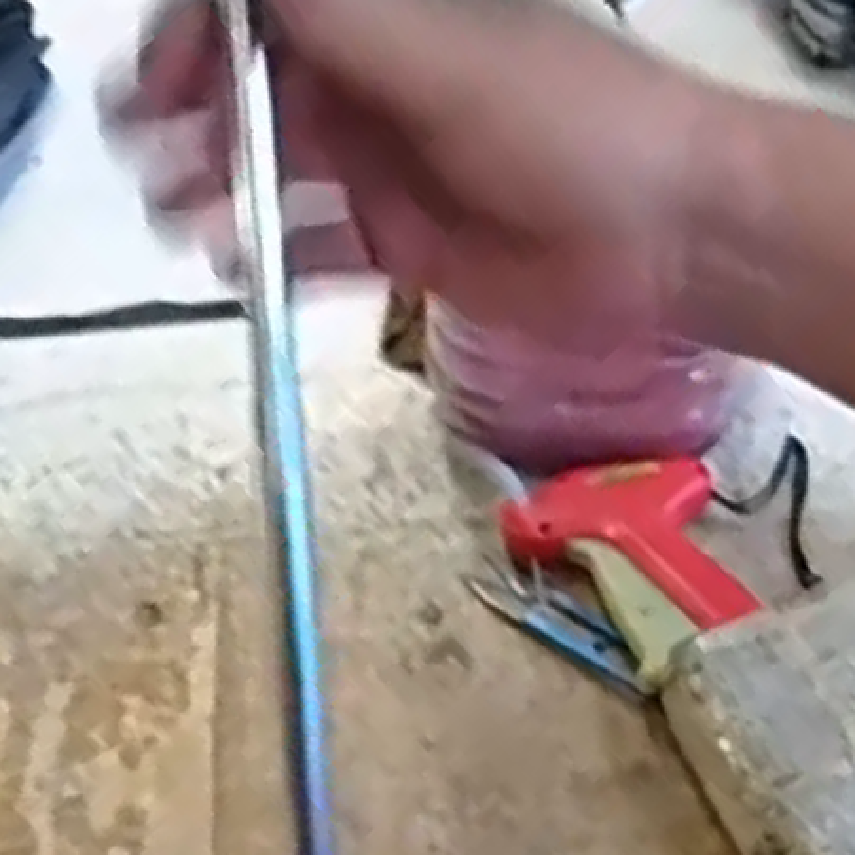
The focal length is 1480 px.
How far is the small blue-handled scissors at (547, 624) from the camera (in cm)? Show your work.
Opposite edges: (469, 577), (648, 693)
Real size parallel to the image plane ≈ 9.7 cm
Size in the image = √((648 − 469)² + (693 − 577)²) = 213 px
Distance = focal length × real size / size in the image = 1480 × 9.7 / 213 = 67.4 cm
